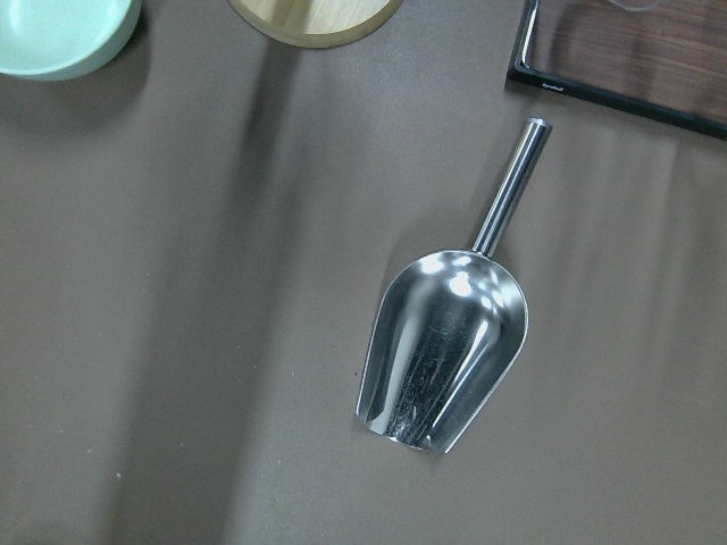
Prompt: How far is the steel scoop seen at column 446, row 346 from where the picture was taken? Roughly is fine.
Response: 36 cm

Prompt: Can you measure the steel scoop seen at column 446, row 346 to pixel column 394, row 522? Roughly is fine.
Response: 14 cm

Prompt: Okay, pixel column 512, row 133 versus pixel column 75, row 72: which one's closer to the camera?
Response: pixel column 75, row 72

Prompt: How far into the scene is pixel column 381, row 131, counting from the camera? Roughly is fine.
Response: 38 cm

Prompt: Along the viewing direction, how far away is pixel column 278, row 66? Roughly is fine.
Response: 38 cm

